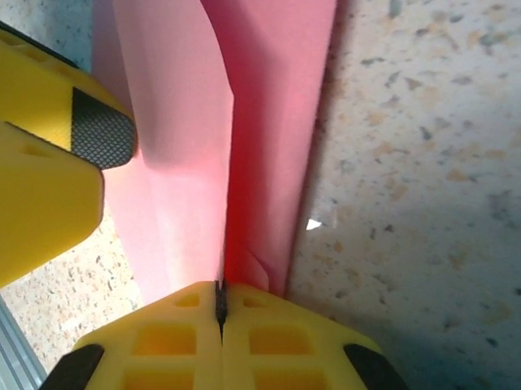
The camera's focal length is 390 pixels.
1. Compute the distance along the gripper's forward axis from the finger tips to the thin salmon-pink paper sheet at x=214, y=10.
2.8 centimeters
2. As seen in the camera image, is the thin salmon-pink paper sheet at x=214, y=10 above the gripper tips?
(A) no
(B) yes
(B)
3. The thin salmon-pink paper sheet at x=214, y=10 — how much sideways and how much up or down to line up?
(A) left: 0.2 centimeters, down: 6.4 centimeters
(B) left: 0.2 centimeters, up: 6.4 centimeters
(B)
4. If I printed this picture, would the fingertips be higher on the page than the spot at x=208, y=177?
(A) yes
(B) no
(B)
